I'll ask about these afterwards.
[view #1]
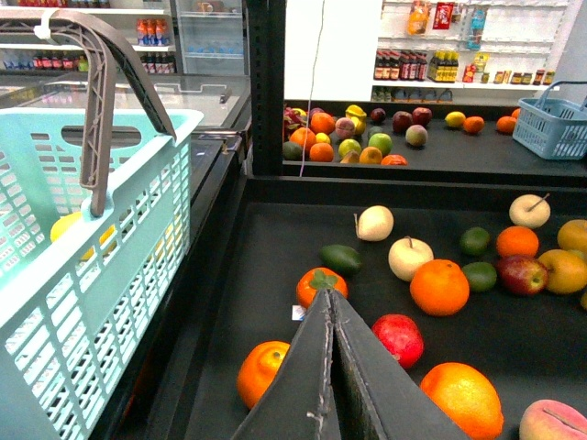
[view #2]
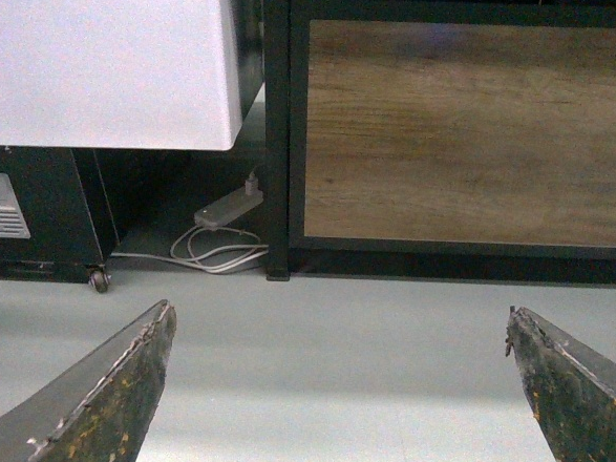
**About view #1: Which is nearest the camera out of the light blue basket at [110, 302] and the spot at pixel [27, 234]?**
The light blue basket at [110, 302]

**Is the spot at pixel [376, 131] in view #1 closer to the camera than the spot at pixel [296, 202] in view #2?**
No

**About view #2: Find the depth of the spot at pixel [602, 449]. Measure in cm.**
7.3 centimeters

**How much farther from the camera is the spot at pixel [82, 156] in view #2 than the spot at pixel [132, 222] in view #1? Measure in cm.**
47.5 centimeters

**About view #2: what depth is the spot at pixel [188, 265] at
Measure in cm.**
95.1 centimeters

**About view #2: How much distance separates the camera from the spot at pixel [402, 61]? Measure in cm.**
70.0 centimeters

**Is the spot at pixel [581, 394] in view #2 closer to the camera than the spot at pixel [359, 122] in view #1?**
Yes

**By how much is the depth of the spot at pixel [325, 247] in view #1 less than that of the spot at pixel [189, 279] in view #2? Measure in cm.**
18.6 centimeters

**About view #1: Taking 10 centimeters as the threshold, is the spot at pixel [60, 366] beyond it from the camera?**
Yes

